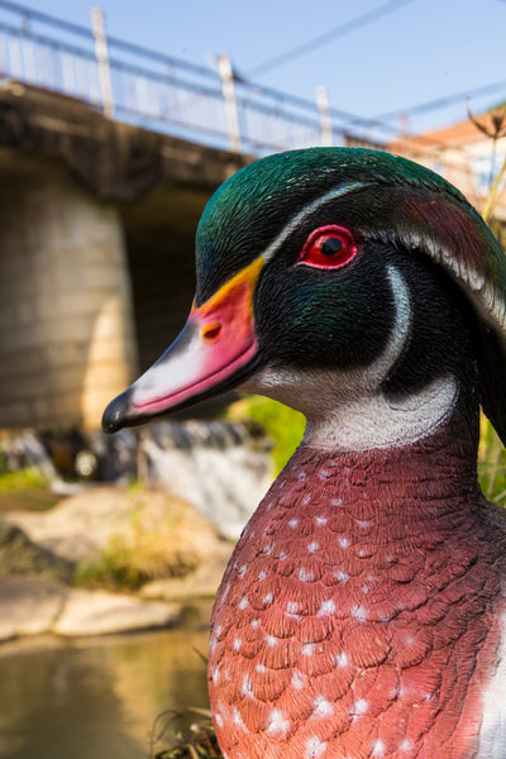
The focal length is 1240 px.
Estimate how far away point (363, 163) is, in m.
1.873
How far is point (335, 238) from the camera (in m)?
1.854
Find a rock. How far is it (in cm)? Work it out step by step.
Pixel: (111, 614)
Edges: (60, 615), (180, 612)
Span in the image = sqrt((180 - 60)**2 + (615 - 612)**2) = 120 px
Actual span ~ 45.8 cm
Depth = focal length * actual span / span in the image = 1240 * 45.8 / 120 = 473.3 cm
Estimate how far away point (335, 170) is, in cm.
186.3
